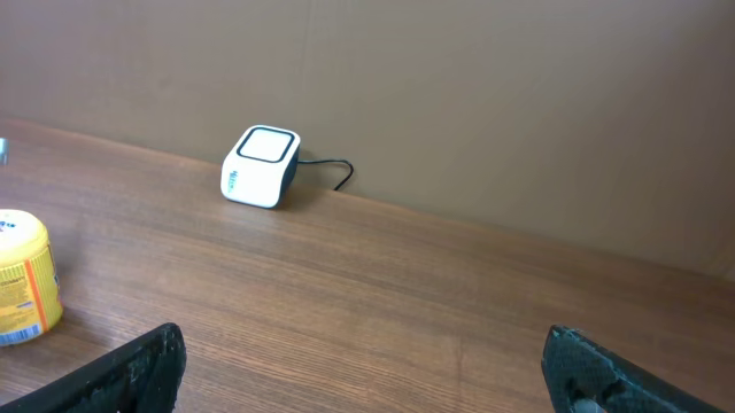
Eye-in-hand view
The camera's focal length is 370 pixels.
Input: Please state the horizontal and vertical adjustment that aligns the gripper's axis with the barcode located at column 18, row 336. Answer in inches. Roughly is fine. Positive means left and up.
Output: [10, -5]
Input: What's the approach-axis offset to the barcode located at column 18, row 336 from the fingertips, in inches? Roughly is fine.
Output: 5
